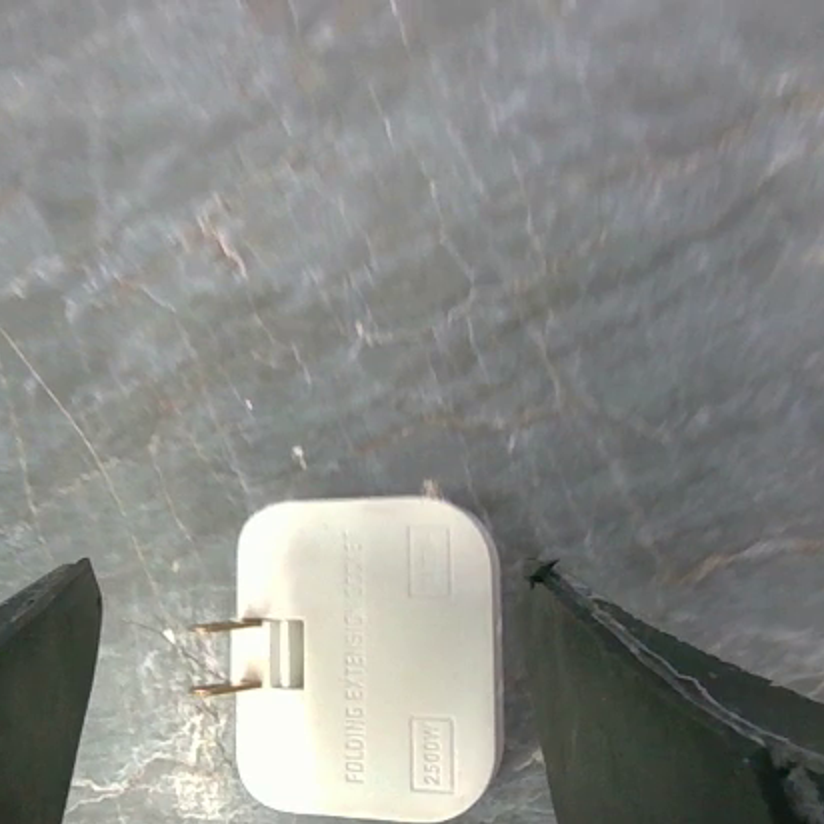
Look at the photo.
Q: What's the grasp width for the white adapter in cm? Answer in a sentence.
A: To grasp the white adapter, the gripper must open about 5.7 cm.
